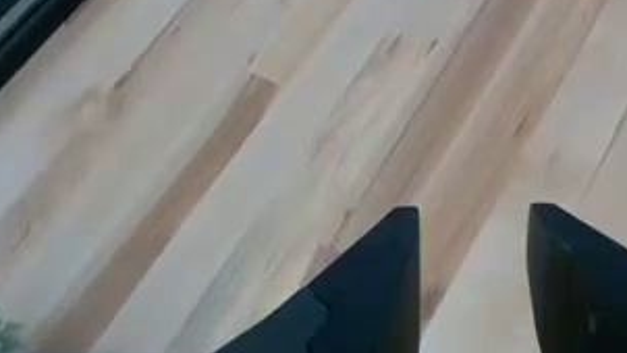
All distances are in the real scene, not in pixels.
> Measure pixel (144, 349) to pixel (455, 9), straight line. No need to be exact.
About 12 inches
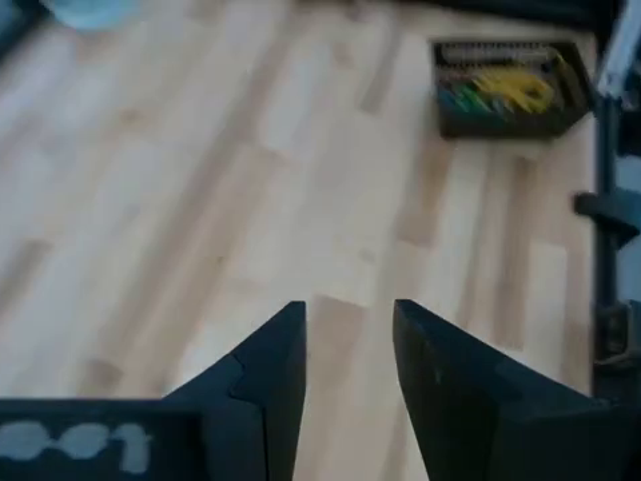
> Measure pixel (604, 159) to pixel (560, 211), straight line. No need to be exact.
About 4 inches
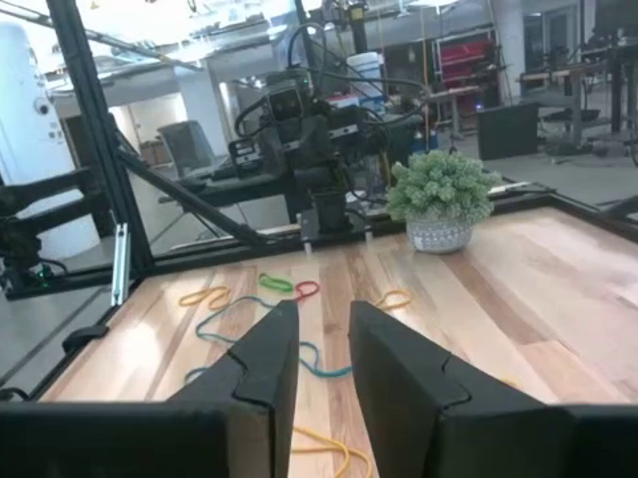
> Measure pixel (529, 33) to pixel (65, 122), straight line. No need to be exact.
About 165 inches
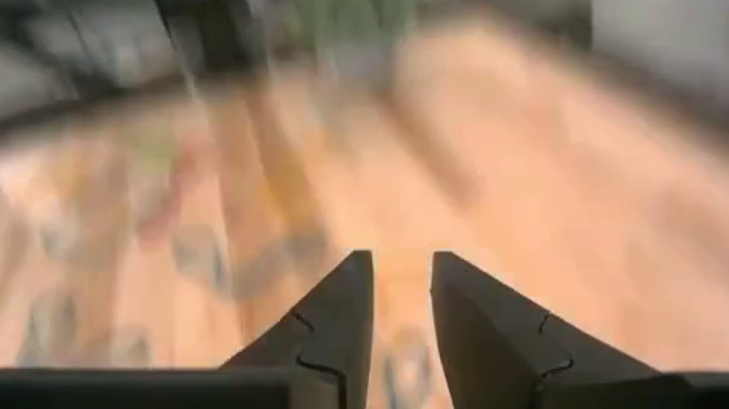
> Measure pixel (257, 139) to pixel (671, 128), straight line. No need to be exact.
About 15 inches
